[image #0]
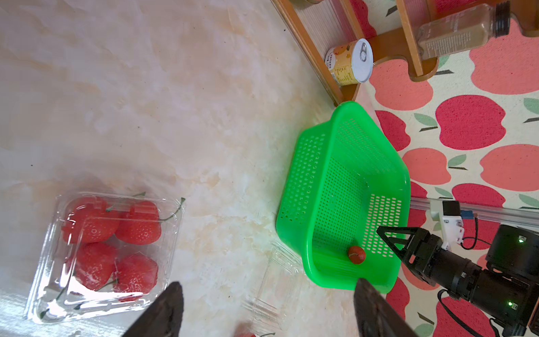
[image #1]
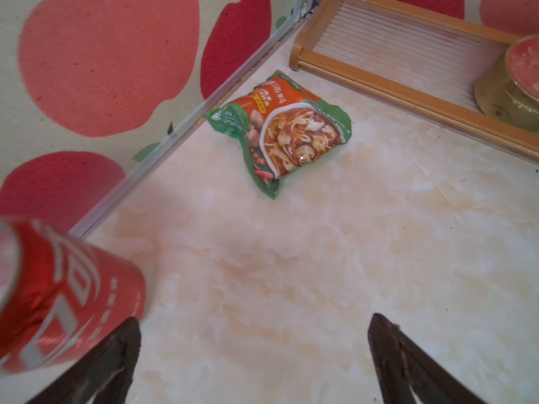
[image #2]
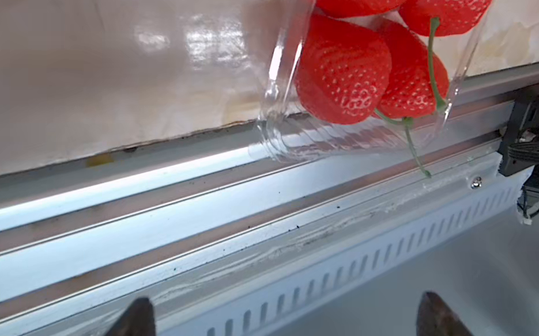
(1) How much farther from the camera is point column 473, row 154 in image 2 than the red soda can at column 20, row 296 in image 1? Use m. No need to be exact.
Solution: 0.20 m.
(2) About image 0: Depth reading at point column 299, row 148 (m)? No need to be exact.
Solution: 0.40 m.
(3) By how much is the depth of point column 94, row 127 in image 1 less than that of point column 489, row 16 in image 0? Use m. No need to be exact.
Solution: 0.11 m.
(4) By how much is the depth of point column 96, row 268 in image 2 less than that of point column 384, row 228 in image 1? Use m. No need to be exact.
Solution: 0.06 m.
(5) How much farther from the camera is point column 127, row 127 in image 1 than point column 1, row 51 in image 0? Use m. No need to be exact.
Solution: 0.07 m.
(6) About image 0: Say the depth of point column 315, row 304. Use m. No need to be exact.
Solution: 0.48 m.
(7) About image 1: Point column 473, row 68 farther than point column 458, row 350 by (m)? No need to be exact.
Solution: 0.13 m.
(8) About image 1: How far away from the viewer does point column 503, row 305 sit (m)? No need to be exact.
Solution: 0.20 m.
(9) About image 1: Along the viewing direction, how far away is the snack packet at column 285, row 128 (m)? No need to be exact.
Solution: 0.24 m.
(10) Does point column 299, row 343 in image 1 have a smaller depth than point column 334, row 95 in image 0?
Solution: Yes.
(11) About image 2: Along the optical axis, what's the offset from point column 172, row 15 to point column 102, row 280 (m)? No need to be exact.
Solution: 0.05 m.
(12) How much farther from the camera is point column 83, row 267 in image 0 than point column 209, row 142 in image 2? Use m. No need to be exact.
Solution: 0.03 m.
